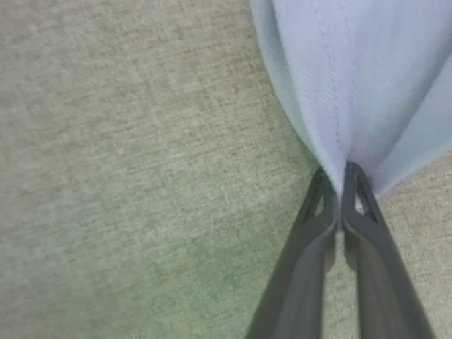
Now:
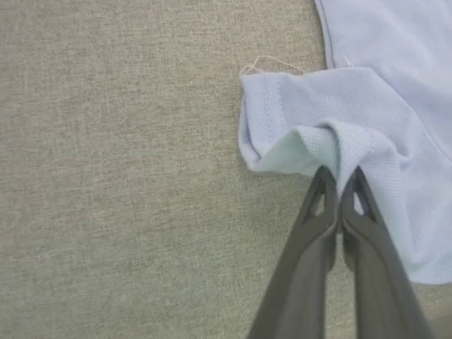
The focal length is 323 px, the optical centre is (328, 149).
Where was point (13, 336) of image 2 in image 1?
out of view
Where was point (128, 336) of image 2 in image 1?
out of view
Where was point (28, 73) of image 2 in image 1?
out of view
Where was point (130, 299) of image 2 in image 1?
out of view
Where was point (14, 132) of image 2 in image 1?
out of view
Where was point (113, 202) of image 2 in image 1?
out of view
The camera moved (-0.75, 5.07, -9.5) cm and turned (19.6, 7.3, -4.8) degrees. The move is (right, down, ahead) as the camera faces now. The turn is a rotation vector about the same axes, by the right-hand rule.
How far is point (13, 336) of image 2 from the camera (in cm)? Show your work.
Match in image 1: out of view, so can't triangulate
Estimated depth ≈ 13.6 cm
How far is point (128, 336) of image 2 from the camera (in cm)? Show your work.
Match in image 1: out of view, so can't triangulate
Estimated depth ≈ 14.9 cm
